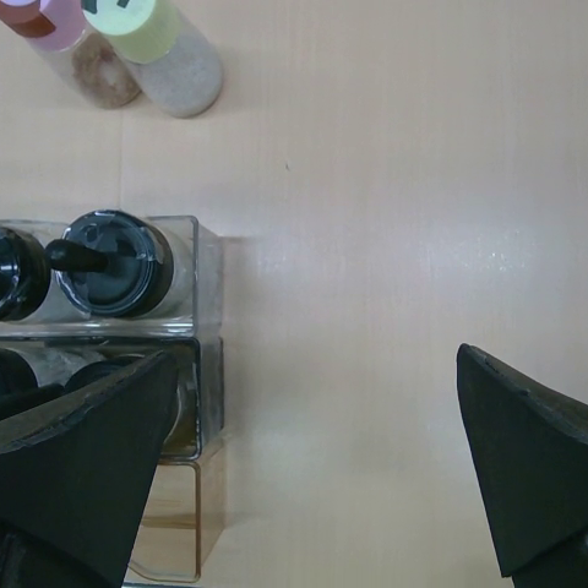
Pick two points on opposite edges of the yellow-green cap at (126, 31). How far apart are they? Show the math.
Real size ≈ 4.6 cm
Opposite edges: (99, 31), (178, 31)
Size in pixels = 178 - 99 = 79 px
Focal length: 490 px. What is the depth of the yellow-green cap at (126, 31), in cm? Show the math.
Distance from the camera = focal length * real size / size in pixels = 490 * 4.6 / 79 = 28.5 cm
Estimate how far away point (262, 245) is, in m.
0.378
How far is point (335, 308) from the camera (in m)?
0.372
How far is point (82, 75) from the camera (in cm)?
34.5
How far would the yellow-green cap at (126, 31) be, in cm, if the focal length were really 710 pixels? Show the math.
Distance from the camera = focal length * real size / size in pixels = 710 * 4.6 / 79 = 41.3 cm
